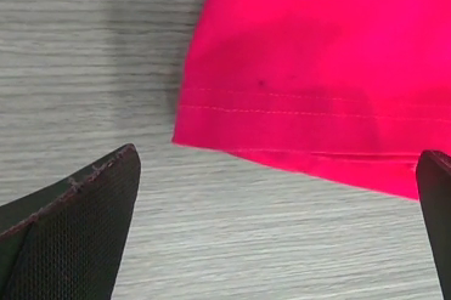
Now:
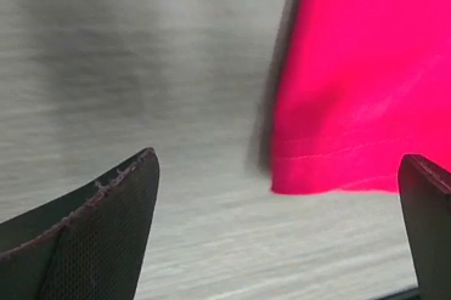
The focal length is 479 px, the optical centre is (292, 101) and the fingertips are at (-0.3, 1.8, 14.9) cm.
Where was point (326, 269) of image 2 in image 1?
[358, 291]
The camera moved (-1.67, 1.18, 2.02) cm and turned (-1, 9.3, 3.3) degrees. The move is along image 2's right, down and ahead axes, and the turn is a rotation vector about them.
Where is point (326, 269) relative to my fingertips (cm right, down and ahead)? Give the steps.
Same point in image 1: (358, 291)
Lens distortion: small
Corrected for the turn = (358, 291) rotated by (1, -9.3, -3.3) degrees = (290, 278)
Shift in x = 290 - 326 = -36 px
Pixels from centre = 290 - 292 = -2 px
Depth = (focal length * move right - pixels from centre * move ahead) / shift = (479 * (-1.67) - (-2) * 2.02) / (-36) = (-799.93 - (-4.04)) / (-36) = -795.89 / (-36) = 22.1 cm
Right of the camera = (x - centre x) * depth / focal length = (326 - 292) * 22.1 / 479 = 1.6 cm
Down from the camera = (y - centre y) * depth / focal length = (269 - 101) * 22.1 / 479 = 7.8 cm
Offset = (right, down, depth) - fingertips = (1.6, 7.8, 22.1) - (-0.3, 1.8, 14.9) = (1.9, 6.0, 7.2) cm
Would the fingertips close on that exact spot? no
